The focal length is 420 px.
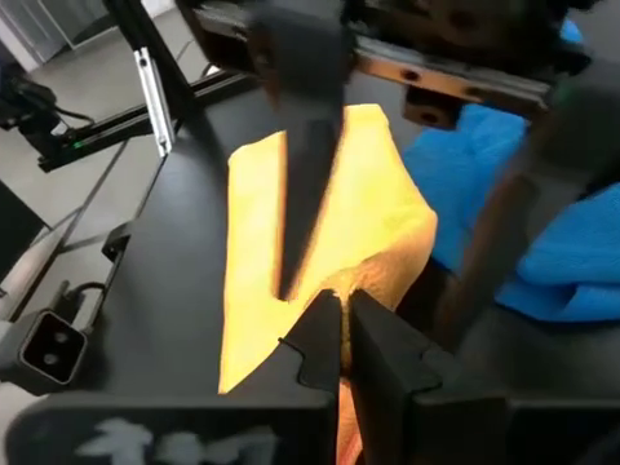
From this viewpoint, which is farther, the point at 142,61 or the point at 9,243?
the point at 9,243

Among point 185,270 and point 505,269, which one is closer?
point 505,269

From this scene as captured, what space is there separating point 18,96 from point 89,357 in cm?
46.9

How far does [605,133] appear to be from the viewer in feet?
0.331

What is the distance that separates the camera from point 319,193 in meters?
0.119

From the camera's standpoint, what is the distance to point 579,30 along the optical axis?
0.370 metres

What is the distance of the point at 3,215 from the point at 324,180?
278.1 centimetres

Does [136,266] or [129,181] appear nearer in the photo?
[136,266]

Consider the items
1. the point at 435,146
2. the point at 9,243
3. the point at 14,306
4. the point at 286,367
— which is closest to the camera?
the point at 286,367

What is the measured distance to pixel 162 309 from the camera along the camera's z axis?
31.9 cm

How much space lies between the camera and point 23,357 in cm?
27.4

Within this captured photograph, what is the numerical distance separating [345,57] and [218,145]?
399mm

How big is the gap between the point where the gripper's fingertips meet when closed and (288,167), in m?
0.041

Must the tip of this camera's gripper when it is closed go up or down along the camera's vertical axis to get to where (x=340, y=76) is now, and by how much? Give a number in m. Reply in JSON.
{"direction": "up", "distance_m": 0.061}

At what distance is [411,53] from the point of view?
0.124 meters

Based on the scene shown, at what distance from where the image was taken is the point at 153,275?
35.3 cm

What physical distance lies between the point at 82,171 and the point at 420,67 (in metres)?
3.262

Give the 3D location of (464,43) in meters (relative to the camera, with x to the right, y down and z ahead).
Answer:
(0.042, -0.052, 0.116)

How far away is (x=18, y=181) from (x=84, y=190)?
74.7 cm

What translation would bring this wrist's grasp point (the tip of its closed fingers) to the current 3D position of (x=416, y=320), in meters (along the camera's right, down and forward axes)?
(0.052, 0.030, 0.125)

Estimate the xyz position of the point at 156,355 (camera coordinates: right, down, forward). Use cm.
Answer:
(-10.6, 8.6, 28.6)

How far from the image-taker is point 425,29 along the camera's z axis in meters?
0.116

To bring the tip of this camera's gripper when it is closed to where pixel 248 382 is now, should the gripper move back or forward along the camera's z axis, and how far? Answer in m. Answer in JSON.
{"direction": "back", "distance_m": 0.049}

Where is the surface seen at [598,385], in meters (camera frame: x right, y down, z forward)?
(0.124, 0.066, 0.181)

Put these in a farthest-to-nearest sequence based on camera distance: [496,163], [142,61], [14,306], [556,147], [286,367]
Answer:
1. [14,306]
2. [142,61]
3. [496,163]
4. [556,147]
5. [286,367]

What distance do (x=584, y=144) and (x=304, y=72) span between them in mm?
73

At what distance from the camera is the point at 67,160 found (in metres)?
0.670
